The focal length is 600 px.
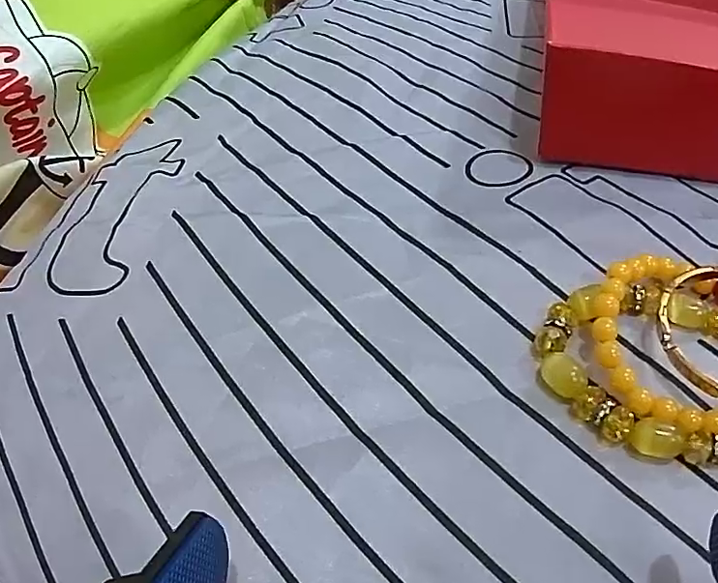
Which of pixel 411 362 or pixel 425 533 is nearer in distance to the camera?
pixel 425 533

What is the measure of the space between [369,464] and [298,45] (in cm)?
25.7

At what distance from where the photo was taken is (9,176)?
0.904 feet

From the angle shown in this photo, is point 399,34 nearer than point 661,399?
No

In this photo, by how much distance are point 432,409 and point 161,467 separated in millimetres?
75

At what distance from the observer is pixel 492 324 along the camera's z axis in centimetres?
16.9

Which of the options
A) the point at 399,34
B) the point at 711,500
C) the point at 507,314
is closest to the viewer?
the point at 711,500

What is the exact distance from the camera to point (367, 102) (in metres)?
0.26

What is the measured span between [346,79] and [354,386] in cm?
17.7

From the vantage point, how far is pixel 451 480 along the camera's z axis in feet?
0.45

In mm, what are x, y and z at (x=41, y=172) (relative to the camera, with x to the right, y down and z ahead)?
(-180, -68, 295)

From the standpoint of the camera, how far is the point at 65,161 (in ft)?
1.01

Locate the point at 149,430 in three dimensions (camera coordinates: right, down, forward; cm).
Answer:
(-6.0, 3.7, 15.7)

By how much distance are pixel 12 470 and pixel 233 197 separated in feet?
0.41

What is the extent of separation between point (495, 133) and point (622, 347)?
0.12 m

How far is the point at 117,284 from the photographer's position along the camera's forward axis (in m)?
0.20

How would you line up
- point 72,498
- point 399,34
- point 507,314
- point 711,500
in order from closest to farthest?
point 711,500, point 72,498, point 507,314, point 399,34

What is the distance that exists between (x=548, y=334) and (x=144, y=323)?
0.12m

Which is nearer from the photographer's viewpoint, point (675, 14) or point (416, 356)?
point (416, 356)

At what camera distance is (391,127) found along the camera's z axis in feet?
0.81

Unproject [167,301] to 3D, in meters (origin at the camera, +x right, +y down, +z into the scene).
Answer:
(-0.063, 0.002, 0.190)

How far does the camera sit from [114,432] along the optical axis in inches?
6.21

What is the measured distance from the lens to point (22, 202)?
0.949 ft
